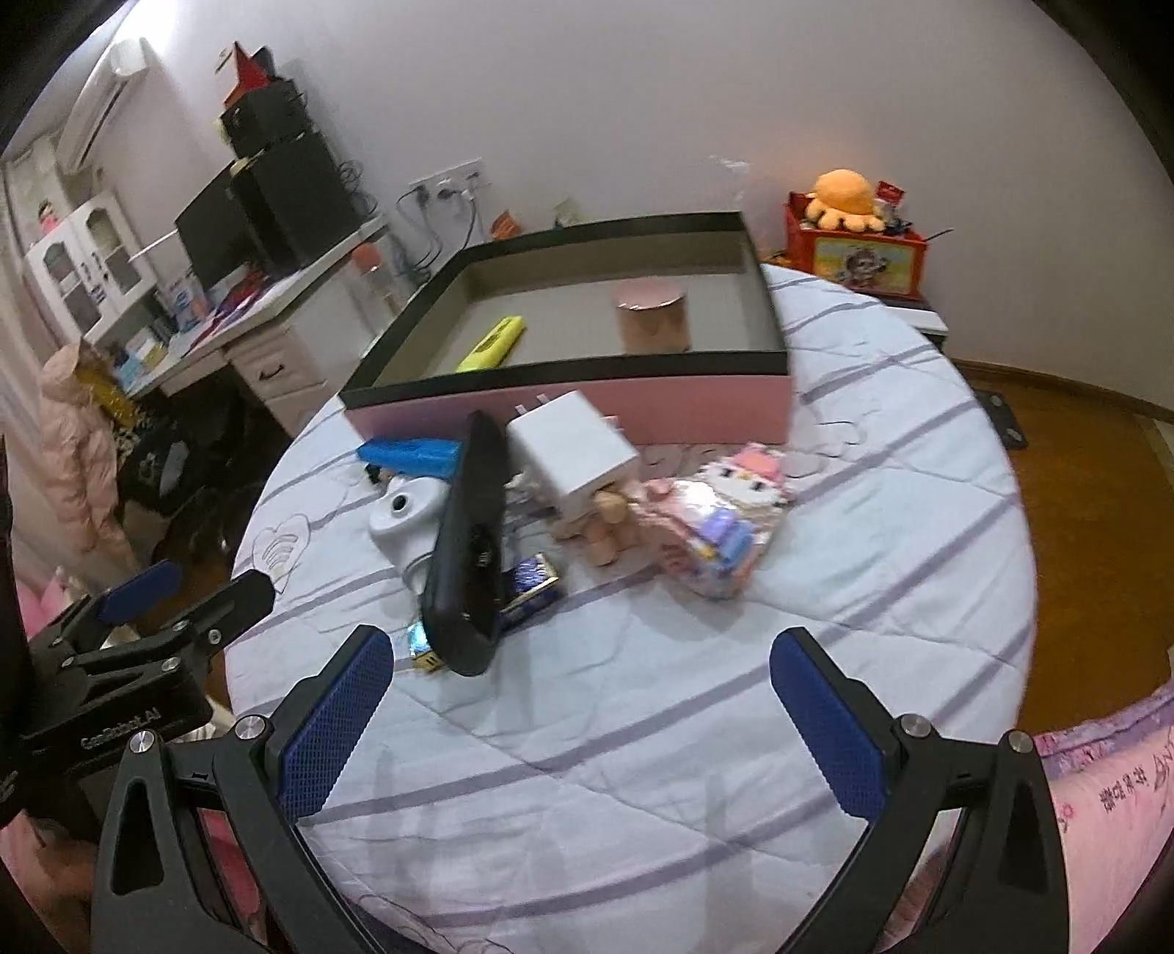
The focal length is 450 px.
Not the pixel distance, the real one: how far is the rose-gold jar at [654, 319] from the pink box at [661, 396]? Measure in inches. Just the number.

2.3

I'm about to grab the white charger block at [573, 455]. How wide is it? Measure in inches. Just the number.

1.7

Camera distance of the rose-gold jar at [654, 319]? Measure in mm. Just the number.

248

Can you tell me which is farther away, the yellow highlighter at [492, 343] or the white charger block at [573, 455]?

yellow highlighter

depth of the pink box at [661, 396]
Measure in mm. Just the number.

226

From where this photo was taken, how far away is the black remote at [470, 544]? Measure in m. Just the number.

0.185

